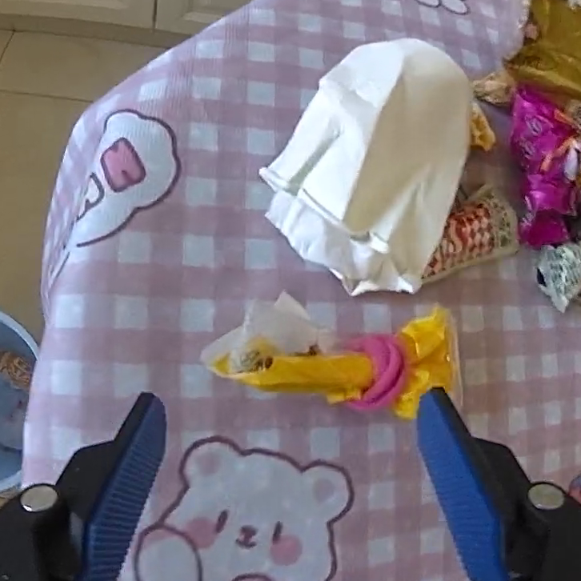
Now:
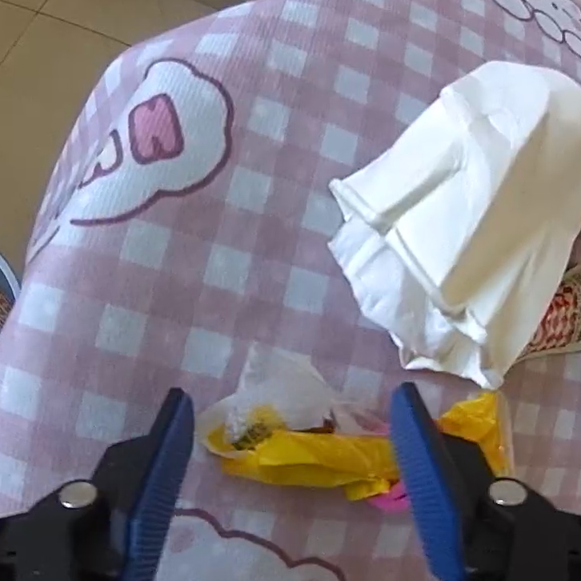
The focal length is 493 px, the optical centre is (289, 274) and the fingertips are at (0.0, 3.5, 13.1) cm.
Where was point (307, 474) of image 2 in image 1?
[298, 390]
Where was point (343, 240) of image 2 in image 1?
[275, 209]
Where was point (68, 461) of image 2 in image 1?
[112, 420]
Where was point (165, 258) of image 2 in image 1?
[151, 254]
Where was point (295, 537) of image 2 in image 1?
[300, 445]
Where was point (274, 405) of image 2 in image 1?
[263, 334]
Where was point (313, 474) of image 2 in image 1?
[302, 390]
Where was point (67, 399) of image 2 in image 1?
[103, 372]
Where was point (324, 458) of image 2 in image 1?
[310, 377]
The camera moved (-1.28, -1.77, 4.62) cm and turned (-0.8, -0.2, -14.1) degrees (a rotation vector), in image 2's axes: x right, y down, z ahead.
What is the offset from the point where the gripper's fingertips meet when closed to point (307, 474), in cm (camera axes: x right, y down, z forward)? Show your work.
Match in image 1: (298, 390)
Lens distortion: too large to triangulate
Depth ≈ 12.3 cm
Right of the camera ≈ 0.5 cm
Down from the camera ≈ 5.3 cm
From the fingertips = (right, down, depth) - fingertips = (0.5, 5.3, 12.3) - (0.0, 3.5, 13.1) = (0.5, 1.8, -0.8) cm
Is that point where the fingertips would close? maybe
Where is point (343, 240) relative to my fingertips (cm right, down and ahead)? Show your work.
Match in image 1: (275, 209)
Lens distortion: small
With the camera's turn undone = (275, 209) rotated by (0.8, 0.2, 14.1) degrees = (294, 201)
Disparity in x = 294 - 343 = -49 px
Pixels from centre = 294 - 289 = 5 px
Depth = (focal length * move right - pixels from centre * move ahead) / disparity = (493 * (-1.28) - 5 * 4.62) / (-49) = (-631.04 - 23.1) / (-49) = -654.14 / (-49) = 13.3 cm
Right of the camera = (x - centre x) * depth / focal length = (343 - 289) * 13.3 / 493 = 1.5 cm
Down from the camera = (y - centre y) * depth / focal length = (240 - 274) * 13.3 / 493 = -0.9 cm
From the fingertips = (right, down, depth) - fingertips = (1.5, -0.9, 13.3) - (0.0, 3.5, 13.1) = (1.5, -4.4, 0.2) cm
Is that point where the fingertips would close? no
